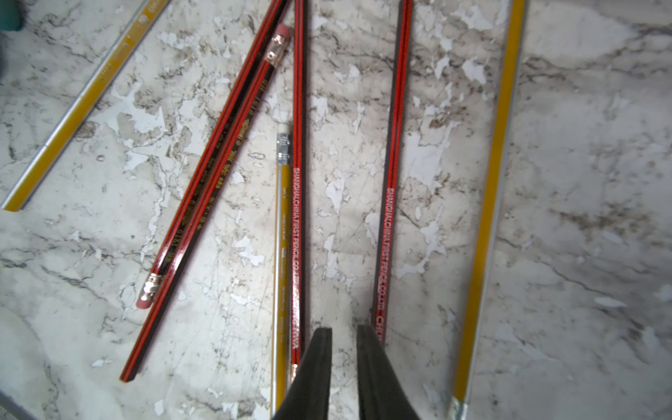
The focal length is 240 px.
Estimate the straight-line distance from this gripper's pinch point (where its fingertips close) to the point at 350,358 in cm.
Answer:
2.7

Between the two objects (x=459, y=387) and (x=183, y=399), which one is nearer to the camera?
(x=459, y=387)

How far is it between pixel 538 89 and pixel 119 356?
0.820 feet

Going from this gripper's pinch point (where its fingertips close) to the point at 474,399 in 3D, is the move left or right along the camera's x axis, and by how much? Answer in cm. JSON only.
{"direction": "right", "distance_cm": 6.2}

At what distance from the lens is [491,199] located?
104 mm

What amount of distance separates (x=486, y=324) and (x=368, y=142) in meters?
0.096

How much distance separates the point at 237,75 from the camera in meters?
0.126

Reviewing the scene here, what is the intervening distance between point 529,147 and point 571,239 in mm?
42

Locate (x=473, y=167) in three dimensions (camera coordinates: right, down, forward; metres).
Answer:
(0.063, -0.018, 0.110)

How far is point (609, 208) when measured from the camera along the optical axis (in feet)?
0.338

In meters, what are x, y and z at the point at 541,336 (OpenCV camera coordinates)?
(0.091, 0.053, 0.105)

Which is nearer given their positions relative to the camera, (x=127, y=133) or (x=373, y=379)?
(x=373, y=379)

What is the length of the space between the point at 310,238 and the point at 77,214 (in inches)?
5.46

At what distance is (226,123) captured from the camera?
4.77 inches

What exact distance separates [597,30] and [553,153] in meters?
0.055

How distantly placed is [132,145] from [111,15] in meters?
0.073

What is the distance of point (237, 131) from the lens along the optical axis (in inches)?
4.67

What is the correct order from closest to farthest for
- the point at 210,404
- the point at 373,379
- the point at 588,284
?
the point at 373,379, the point at 588,284, the point at 210,404

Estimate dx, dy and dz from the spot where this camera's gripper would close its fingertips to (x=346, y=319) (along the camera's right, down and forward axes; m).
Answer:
(0.004, 0.000, 0.020)

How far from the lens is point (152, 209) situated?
0.130 metres

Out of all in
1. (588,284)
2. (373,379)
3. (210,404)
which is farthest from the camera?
(210,404)

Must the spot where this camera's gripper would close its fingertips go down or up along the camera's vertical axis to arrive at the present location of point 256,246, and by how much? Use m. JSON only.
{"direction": "up", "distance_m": 0.032}

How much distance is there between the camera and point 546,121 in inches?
4.21

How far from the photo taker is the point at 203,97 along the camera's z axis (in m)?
0.128

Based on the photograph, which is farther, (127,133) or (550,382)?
(127,133)

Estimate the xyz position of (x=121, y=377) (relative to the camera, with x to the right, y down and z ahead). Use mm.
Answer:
(-112, 82, 122)

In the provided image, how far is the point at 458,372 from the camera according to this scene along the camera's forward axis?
10.5 cm
